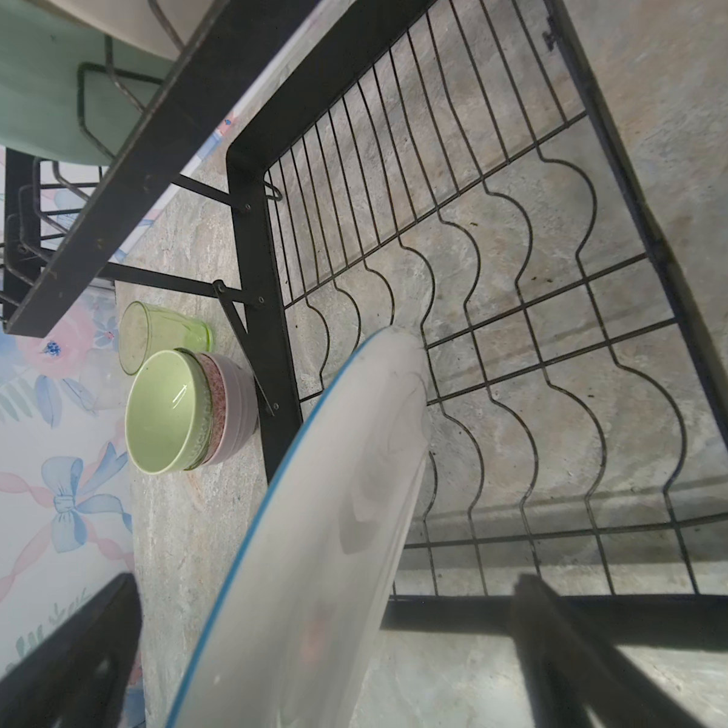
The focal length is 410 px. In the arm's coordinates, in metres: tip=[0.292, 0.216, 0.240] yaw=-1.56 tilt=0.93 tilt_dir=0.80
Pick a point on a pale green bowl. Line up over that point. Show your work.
Pale green bowl: at (169, 403)
Going straight down, the gripper lands at: (563, 486)
Error right in the image: about -0.353 m
Error up in the image: about 0.057 m
Image right, in the arm's axes = (cos(yaw), sin(yaw)) = (cos(-1.56), sin(-1.56)) = (0.011, -1.000)
Image up, in the arm's axes = (-sin(yaw), cos(yaw)) = (1.000, 0.011)
Move = error right * image right + error up * image up = -0.353 * (0.011, -1.000) + 0.057 * (1.000, 0.011) = (0.053, 0.354) m
Target = tip + move = (0.292, 0.216) + (0.053, 0.354) = (0.345, 0.570) m
Length of the move = sqrt(0.053^2 + 0.354^2) = 0.358 m
Lined up already (within 0.02 m)? 0.358 >= 0.02, so no
